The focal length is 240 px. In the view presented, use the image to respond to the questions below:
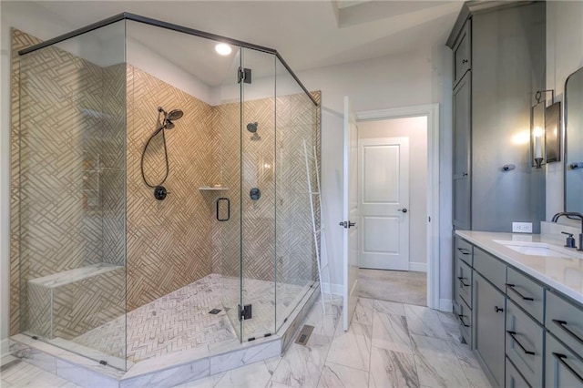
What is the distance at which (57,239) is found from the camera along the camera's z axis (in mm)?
1948

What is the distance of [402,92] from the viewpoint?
2602 mm

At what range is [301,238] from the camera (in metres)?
2.79

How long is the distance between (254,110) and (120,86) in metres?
1.15

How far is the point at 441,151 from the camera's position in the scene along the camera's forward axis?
96.5 inches

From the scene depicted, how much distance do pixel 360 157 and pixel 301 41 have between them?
6.71 feet

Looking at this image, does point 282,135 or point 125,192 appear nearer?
point 125,192

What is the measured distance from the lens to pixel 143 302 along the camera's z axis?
96.4 inches

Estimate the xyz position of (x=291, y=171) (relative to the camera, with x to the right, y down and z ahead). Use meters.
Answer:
(0.00, -0.24, 2.62)

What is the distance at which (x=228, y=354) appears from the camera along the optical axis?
5.39ft

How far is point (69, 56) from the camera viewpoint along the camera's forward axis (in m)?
1.97

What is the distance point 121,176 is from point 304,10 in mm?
2080

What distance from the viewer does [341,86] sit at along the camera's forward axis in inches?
111

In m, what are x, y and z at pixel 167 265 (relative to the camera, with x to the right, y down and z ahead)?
(-1.42, 0.82, 2.72)

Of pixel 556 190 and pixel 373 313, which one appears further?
pixel 373 313

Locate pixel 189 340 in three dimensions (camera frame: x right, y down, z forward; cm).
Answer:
(-79, 112, 183)

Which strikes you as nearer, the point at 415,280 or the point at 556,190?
the point at 556,190

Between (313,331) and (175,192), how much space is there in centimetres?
213

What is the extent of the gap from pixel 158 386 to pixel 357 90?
124 inches

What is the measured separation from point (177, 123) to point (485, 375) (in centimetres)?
353

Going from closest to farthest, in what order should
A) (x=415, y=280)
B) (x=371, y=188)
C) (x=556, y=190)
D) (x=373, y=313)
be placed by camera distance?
(x=556, y=190) → (x=373, y=313) → (x=415, y=280) → (x=371, y=188)

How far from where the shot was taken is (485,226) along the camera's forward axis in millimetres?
1899

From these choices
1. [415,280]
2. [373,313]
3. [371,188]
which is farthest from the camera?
[371,188]
